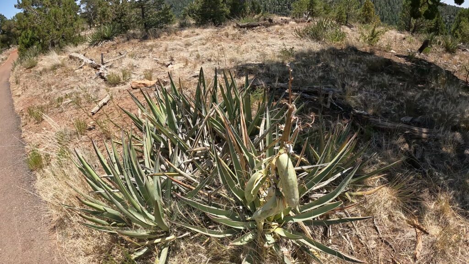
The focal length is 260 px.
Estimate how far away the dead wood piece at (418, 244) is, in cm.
221.9
